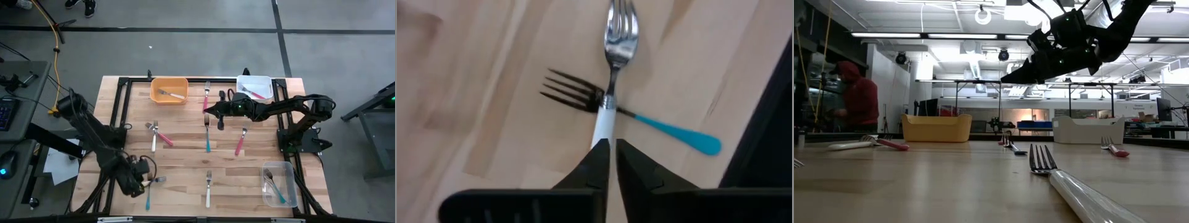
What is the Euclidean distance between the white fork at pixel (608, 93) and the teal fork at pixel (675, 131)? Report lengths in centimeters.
7.2 cm
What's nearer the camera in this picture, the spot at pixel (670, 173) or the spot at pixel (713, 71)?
the spot at pixel (670, 173)
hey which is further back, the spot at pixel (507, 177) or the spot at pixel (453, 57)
the spot at pixel (507, 177)
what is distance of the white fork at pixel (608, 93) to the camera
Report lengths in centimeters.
15.5 cm
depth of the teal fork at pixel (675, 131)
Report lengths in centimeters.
17.7 cm
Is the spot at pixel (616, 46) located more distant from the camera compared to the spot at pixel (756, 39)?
no
